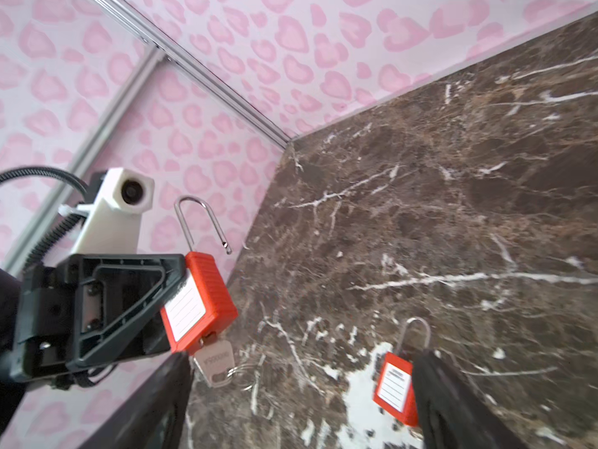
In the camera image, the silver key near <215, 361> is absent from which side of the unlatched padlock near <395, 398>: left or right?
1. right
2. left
1.
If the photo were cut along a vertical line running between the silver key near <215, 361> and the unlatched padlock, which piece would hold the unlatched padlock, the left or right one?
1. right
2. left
1.
